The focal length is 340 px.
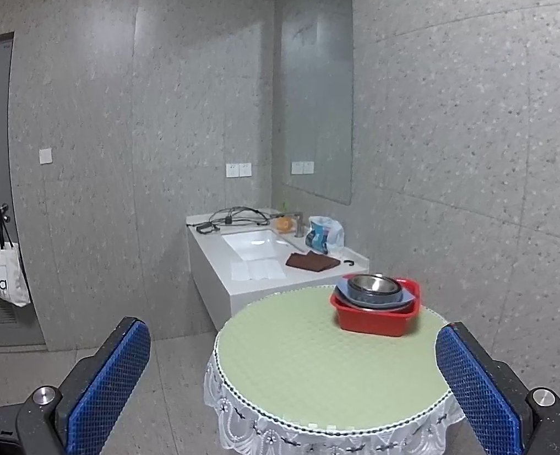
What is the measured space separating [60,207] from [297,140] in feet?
5.15

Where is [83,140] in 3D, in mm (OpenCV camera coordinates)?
(-1238, -543, 1920)

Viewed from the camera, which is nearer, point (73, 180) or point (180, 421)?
point (180, 421)

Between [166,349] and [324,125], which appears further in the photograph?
[166,349]

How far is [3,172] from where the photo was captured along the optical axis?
1.75 m

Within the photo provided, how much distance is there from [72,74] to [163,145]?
2.626 ft

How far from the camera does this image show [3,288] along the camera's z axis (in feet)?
5.91

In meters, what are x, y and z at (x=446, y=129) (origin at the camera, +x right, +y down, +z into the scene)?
(0.497, -0.294, 0.939)

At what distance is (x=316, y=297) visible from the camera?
3.785 feet

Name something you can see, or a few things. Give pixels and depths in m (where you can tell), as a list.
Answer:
- red square basin (374, 319): 0.907 m
- white sink counter (255, 285): 1.349 m
- hanging tote bag (9, 277): 1.805 m
- blue plate (404, 297)
- steel bowl (374, 285)
- brown cloth (311, 263): 1.559 m

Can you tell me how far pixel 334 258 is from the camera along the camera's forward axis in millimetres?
1625

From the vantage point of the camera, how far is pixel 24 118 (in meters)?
1.71

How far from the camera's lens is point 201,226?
7.006 ft

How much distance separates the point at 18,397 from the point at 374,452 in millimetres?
2076

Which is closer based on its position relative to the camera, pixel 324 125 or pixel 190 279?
pixel 324 125

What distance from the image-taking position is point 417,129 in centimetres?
106.7

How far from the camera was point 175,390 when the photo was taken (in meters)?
1.74

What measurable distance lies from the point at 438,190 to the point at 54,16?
2.40 m
